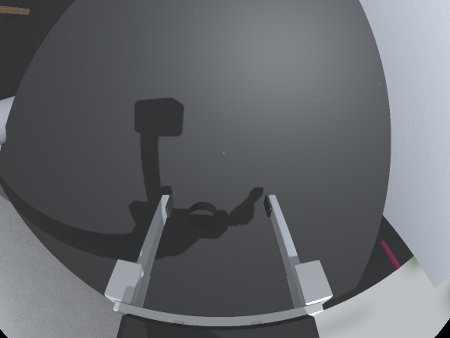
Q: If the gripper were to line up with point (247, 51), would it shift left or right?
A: right
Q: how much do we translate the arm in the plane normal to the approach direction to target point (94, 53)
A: 118mm left and 135mm up
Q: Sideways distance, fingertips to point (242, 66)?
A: 19mm right
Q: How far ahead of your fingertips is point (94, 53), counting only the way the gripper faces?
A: 30mm
